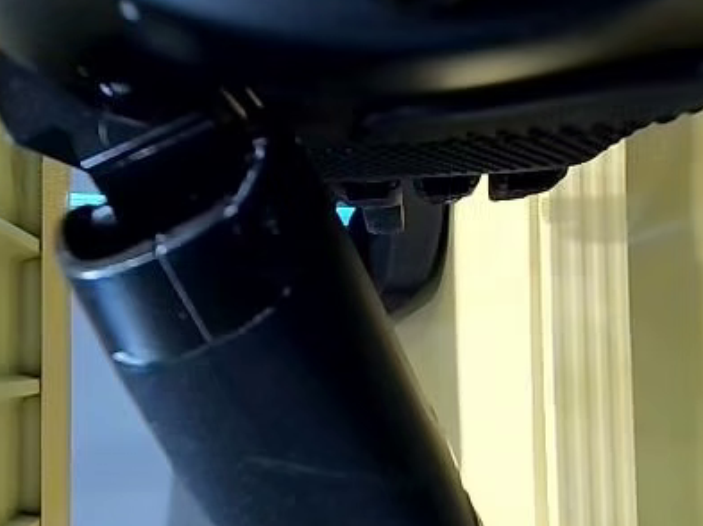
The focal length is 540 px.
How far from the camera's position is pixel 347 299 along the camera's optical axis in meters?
0.064

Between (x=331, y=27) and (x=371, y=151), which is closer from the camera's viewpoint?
(x=331, y=27)

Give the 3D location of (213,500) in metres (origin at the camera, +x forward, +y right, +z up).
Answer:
(0.065, -0.017, -0.029)

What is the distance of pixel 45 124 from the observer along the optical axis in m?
0.059

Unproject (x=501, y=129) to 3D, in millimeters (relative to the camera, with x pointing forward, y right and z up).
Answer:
(69, 19, 16)

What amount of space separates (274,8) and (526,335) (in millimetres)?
254

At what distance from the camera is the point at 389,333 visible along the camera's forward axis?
7.1 centimetres

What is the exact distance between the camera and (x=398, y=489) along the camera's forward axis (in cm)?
6.6

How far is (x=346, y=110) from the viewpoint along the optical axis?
0.059m

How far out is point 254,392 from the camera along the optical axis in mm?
60

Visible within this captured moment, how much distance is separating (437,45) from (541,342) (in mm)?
239

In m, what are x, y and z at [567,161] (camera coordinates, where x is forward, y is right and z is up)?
(0.083, 0.033, 0.015)

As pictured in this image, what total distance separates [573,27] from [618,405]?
250 mm

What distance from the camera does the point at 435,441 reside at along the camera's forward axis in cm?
7.2

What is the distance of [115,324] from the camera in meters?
0.058

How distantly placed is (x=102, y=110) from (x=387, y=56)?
0.094 ft

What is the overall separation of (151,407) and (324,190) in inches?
1.27

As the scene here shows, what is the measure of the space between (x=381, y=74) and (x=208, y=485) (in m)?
0.050

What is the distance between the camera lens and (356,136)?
6.7cm
